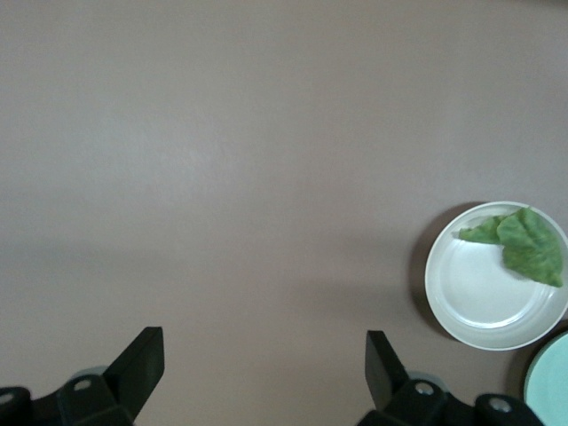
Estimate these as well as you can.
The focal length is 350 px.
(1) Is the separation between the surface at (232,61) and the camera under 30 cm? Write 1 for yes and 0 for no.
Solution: 0
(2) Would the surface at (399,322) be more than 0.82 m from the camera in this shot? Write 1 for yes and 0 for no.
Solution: 0
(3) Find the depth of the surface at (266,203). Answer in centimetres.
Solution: 46.2 cm
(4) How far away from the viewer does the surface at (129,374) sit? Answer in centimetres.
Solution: 12.0 cm
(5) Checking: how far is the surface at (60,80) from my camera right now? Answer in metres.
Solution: 0.451 m
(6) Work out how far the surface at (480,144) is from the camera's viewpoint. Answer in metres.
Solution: 0.461 m
